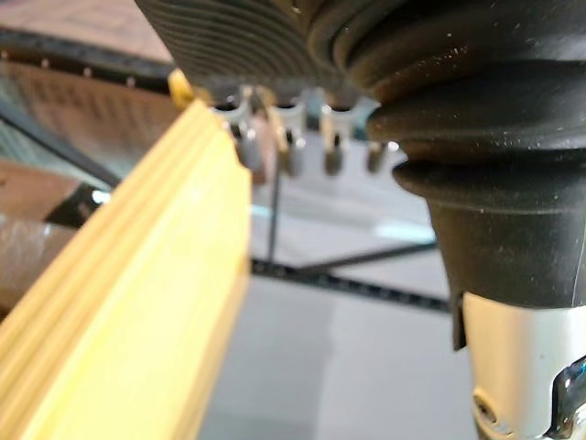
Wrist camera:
Input: What depth would a depth sensor at the camera report for point x=55, y=230?
A) 20 cm
B) 34 cm
Output: B)
Input: Tell me how far it is between point x=419, y=168 and point x=555, y=368.
A) 7 cm
B) 4 cm
Output: A)
Input: distance from point x=111, y=323 to point x=62, y=300?
A) 3 cm
B) 6 cm
Output: A)
Input: Point x=111, y=323 — depth?
A) 2 cm
B) 8 cm
C) 4 cm
D) 17 cm
Output: D)
